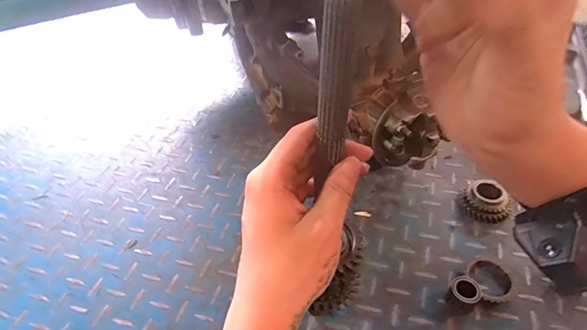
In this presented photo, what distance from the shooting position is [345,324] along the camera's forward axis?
40.0cm

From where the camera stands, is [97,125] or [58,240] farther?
[97,125]

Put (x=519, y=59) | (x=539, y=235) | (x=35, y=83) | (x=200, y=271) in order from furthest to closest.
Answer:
1. (x=35, y=83)
2. (x=200, y=271)
3. (x=539, y=235)
4. (x=519, y=59)

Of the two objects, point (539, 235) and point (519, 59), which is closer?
point (519, 59)

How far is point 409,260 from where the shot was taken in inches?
17.81

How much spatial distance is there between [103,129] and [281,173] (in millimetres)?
526

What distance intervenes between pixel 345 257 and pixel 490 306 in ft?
0.670

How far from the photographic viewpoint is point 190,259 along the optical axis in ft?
1.522

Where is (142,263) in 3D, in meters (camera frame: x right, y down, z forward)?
(-0.184, 0.120, 0.465)

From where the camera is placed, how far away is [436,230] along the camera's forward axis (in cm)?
47.7

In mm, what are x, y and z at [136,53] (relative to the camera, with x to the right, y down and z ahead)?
(-329, -235, 801)

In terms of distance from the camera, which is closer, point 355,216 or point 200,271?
point 200,271

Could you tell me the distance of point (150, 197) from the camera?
537mm

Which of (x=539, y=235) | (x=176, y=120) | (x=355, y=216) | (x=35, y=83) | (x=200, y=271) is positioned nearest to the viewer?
(x=539, y=235)

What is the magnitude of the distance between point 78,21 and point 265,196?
907mm

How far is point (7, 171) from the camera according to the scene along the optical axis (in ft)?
1.928

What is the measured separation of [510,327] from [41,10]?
288.6 cm

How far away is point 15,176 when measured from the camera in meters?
0.579

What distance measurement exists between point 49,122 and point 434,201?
2.124 ft

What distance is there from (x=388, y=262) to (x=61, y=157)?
20.49 inches

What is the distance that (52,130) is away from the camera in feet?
2.134

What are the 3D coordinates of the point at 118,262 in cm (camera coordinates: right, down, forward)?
(-21.4, 12.0, 46.7)

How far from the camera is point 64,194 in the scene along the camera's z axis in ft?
1.799
